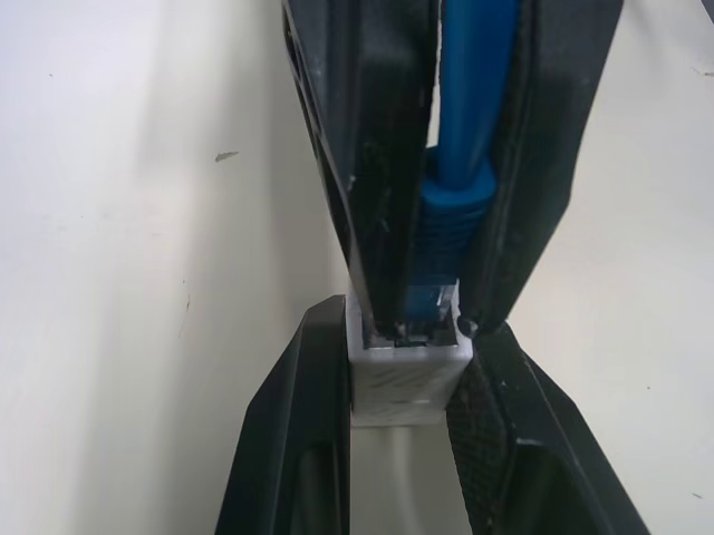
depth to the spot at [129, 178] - 12.3 centimetres
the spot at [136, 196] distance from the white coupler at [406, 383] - 9.1 centimetres
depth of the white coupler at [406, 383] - 7.7 centimetres
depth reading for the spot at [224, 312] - 10.7 centimetres
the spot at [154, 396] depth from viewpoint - 9.8 centimetres
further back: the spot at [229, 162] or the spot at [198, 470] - The spot at [229, 162]
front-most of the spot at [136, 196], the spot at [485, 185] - The spot at [485, 185]
